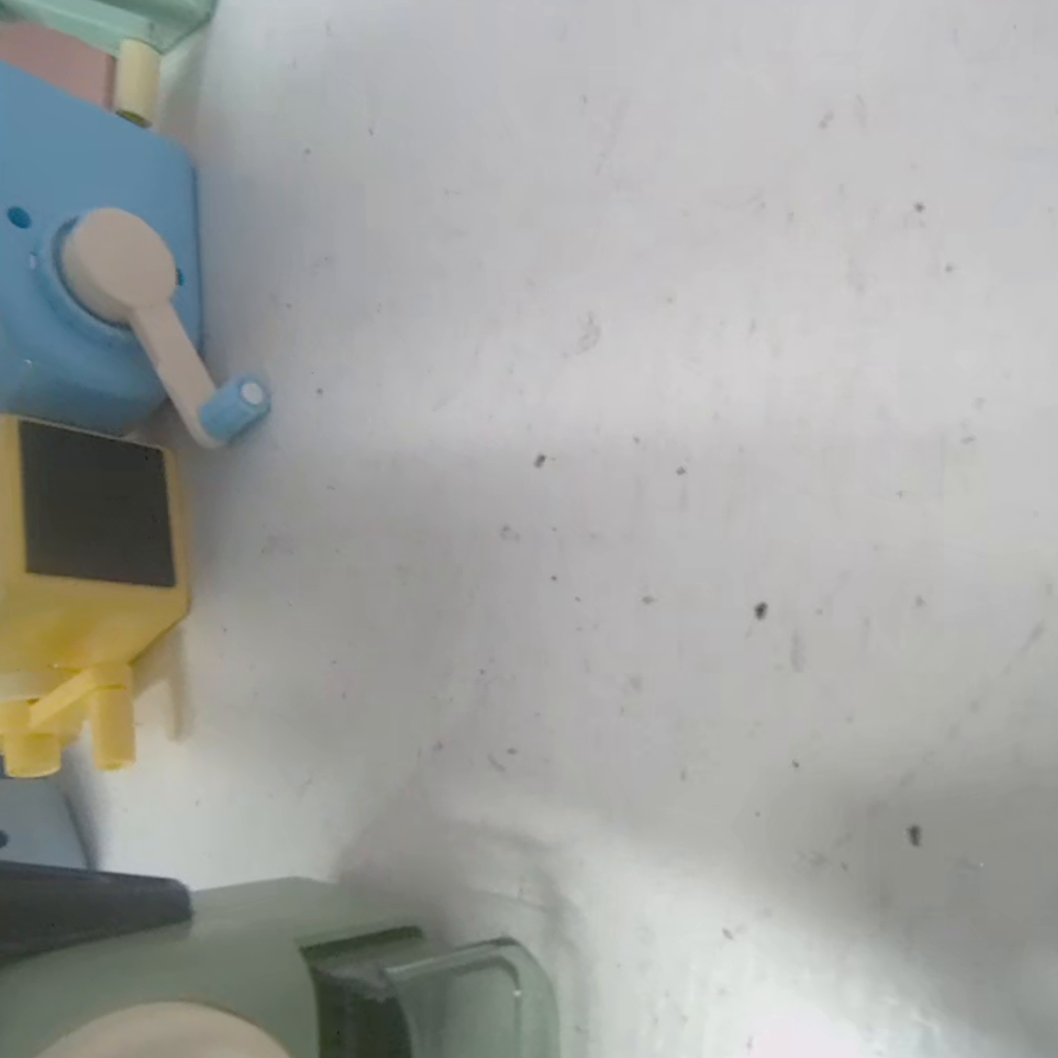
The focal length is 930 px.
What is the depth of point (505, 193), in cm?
17.8
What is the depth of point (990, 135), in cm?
11.9
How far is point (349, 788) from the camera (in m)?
0.194
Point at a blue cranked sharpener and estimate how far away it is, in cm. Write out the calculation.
Pixel: (68, 234)
Endpoints: (96, 430), (107, 112)
Size in pixels = √((107 − 96)² + (430 − 112)²) = 318 px
Real size ≈ 8.1 cm
Depth = focal length × real size ÷ size in pixels = 930 × 8.1 ÷ 318 = 23.7 cm
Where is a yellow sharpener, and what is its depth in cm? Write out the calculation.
Pixel: (59, 506)
Endpoints: (51, 425), (68, 745)
Size in pixels = √((68 − 51)² + (745 − 425)²) = 320 px
Real size ≈ 8.1 cm
Depth = focal length × real size ÷ size in pixels = 930 × 8.1 ÷ 320 = 23.5 cm
